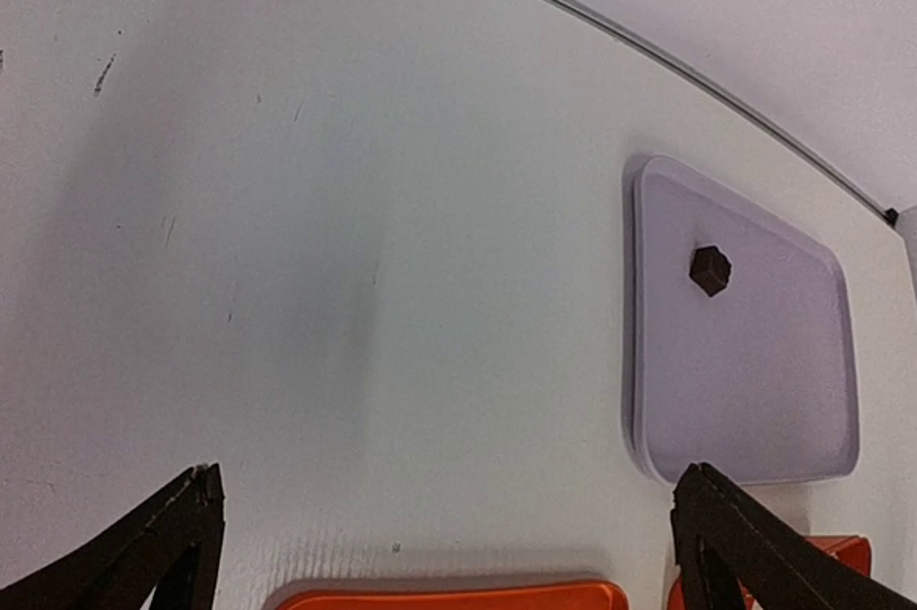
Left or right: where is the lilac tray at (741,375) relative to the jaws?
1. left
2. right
2
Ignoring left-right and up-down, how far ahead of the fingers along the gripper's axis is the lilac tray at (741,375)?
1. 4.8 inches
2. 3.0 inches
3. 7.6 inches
3
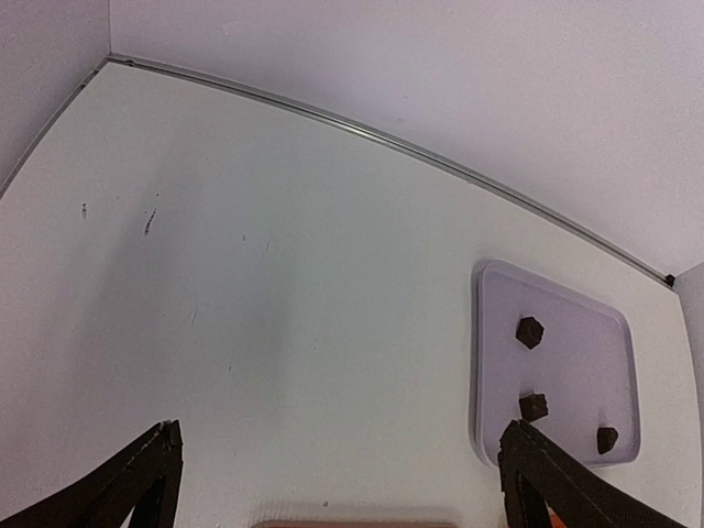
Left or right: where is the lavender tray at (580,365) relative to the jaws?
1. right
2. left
1
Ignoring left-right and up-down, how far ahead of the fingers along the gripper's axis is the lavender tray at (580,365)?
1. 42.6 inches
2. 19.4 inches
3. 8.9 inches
3
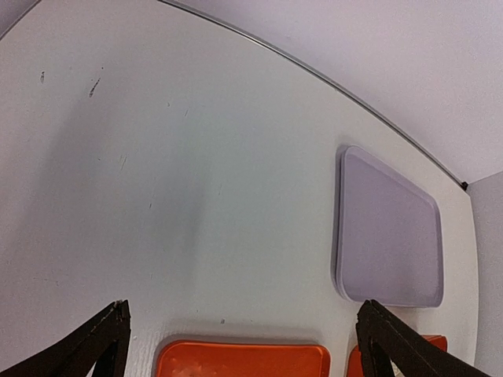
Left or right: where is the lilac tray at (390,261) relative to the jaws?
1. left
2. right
2
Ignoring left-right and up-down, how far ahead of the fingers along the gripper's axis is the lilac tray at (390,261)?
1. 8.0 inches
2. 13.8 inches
1
